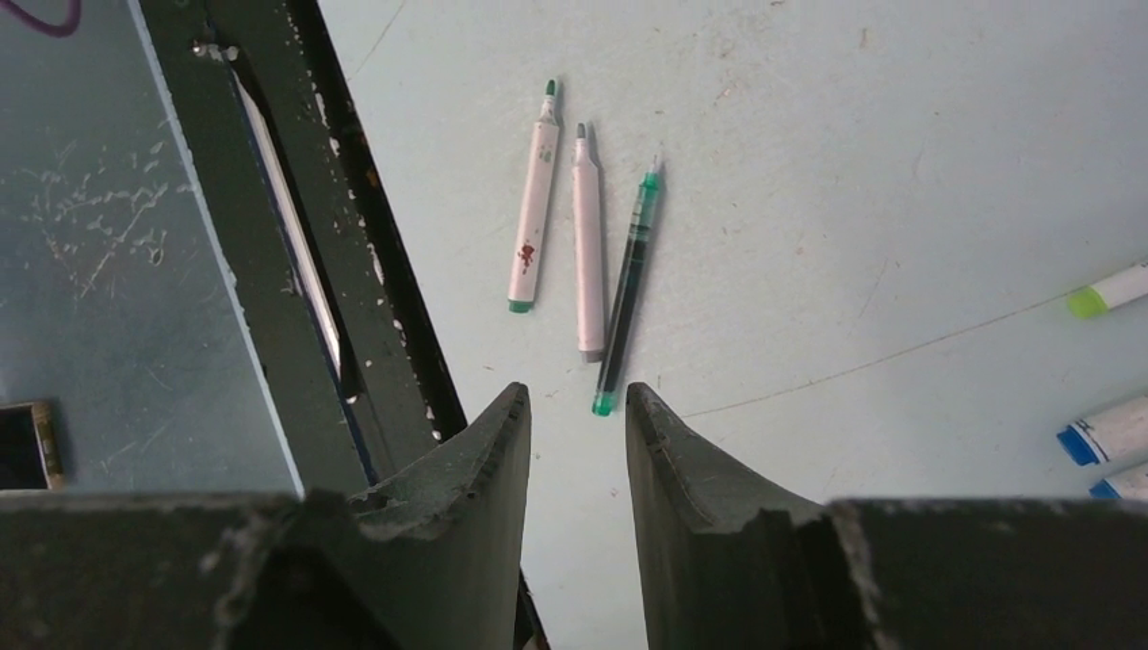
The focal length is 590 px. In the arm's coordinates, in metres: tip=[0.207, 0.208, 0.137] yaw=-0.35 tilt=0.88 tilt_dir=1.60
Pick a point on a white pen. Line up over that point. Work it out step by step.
White pen: pixel (543, 142)
Where the gripper would land: (697, 342)
Error right in the image ≈ -0.070 m
Error up in the image ≈ 0.094 m
Image right, in the arm's axes = (cos(yaw), sin(yaw)) = (cos(-0.35), sin(-0.35)) = (0.939, -0.343)
Image up, in the arm's axes = (-sin(yaw), cos(yaw)) = (0.343, 0.939)
Move = error right * image right + error up * image up = -0.070 * (0.939, -0.343) + 0.094 * (0.343, 0.939) = (-0.033, 0.112) m
Target = tip + move = (0.207, 0.208) + (-0.033, 0.112) = (0.174, 0.320) m
Length of the move = sqrt((-0.033)^2 + 0.112^2) = 0.117 m
Lined up already (within 0.02 m)? 0.117 >= 0.02, so no
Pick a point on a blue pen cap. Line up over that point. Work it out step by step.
Blue pen cap: pixel (1074, 443)
Where the gripper would land: (697, 342)
Error right in the image ≈ 0.137 m
Error up in the image ≈ -0.031 m
Image right, in the arm's axes = (cos(yaw), sin(yaw)) = (cos(-0.35), sin(-0.35)) = (0.939, -0.343)
Image up, in the arm's axes = (-sin(yaw), cos(yaw)) = (0.343, 0.939)
Move = error right * image right + error up * image up = 0.137 * (0.939, -0.343) + (-0.031) * (0.343, 0.939) = (0.118, -0.076) m
Target = tip + move = (0.207, 0.208) + (0.118, -0.076) = (0.325, 0.132) m
Length of the move = sqrt(0.118^2 + (-0.076)^2) = 0.140 m
Lined up already (within 0.02 m)? 0.140 >= 0.02, so no
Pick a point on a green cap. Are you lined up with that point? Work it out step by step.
Green cap: pixel (1086, 304)
Where the gripper would land: (697, 342)
Error right in the image ≈ 0.139 m
Error up in the image ≈ 0.019 m
Image right, in the arm's axes = (cos(yaw), sin(yaw)) = (cos(-0.35), sin(-0.35)) = (0.939, -0.343)
Image up, in the arm's axes = (-sin(yaw), cos(yaw)) = (0.343, 0.939)
Move = error right * image right + error up * image up = 0.139 * (0.939, -0.343) + 0.019 * (0.343, 0.939) = (0.137, -0.030) m
Target = tip + move = (0.207, 0.208) + (0.137, -0.030) = (0.344, 0.178) m
Length of the move = sqrt(0.137^2 + (-0.030)^2) = 0.140 m
Lined up (within 0.02 m)? 0.140 >= 0.02, so no
